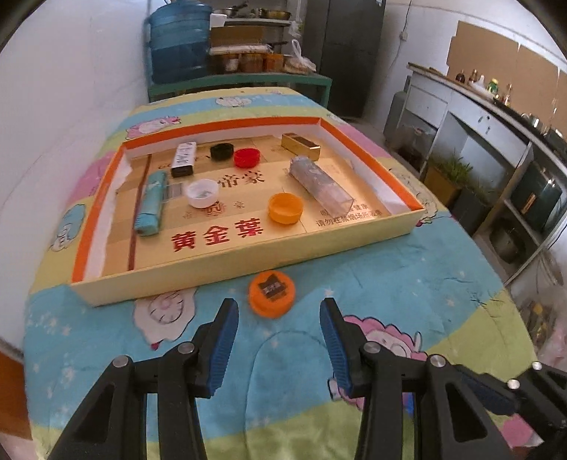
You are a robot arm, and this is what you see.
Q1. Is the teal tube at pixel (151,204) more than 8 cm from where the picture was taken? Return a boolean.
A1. true

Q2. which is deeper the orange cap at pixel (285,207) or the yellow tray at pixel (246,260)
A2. the orange cap

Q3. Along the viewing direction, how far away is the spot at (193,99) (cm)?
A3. 50.4 cm

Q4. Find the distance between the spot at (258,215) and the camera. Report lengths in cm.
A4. 20.1 cm

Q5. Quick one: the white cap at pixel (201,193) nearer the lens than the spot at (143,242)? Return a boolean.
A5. false

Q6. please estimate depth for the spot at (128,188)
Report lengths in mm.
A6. 214 mm

